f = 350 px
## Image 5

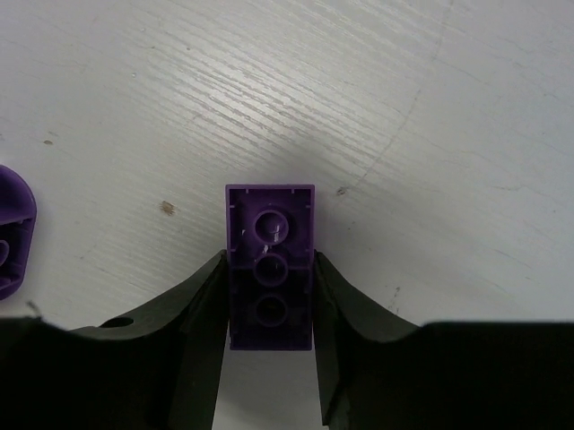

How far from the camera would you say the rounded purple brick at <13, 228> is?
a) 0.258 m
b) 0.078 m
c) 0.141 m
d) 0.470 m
c
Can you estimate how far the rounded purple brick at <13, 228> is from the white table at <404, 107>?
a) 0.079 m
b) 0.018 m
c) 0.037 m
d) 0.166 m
d
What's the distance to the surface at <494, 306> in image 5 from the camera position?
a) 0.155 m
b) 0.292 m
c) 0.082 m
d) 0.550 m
a
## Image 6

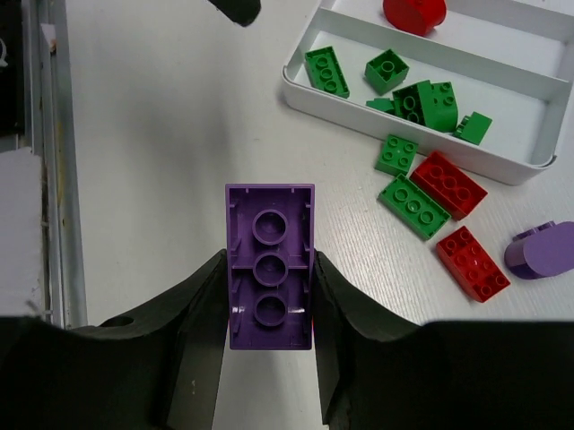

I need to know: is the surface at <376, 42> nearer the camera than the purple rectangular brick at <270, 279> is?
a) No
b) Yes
a
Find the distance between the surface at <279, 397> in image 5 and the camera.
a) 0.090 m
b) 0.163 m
b
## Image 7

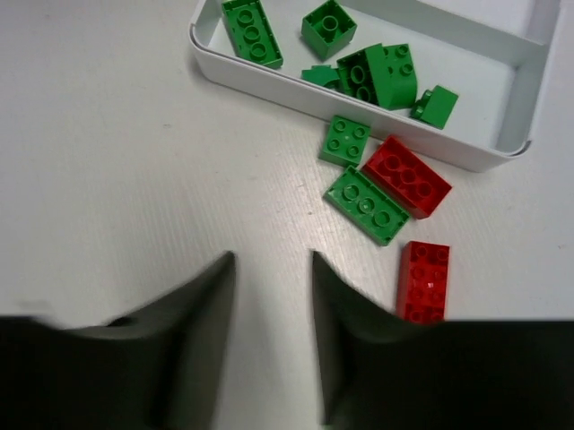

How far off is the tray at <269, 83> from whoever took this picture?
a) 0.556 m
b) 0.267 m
b
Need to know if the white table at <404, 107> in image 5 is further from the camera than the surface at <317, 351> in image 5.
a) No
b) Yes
b
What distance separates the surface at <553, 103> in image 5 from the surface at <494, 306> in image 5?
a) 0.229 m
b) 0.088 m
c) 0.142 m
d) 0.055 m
b
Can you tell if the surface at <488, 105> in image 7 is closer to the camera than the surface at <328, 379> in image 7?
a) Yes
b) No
b
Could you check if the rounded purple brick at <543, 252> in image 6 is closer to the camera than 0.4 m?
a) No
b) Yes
b
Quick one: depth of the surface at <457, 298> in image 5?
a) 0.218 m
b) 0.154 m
b
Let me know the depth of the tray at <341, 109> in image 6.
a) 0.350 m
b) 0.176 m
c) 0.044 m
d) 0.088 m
a
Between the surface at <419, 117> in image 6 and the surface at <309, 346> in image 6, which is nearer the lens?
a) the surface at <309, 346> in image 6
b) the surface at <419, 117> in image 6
a
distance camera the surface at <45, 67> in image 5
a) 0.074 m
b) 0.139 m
b
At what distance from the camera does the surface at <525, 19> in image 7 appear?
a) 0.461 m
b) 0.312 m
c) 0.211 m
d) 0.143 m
b
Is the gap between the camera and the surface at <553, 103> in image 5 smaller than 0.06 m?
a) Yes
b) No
b
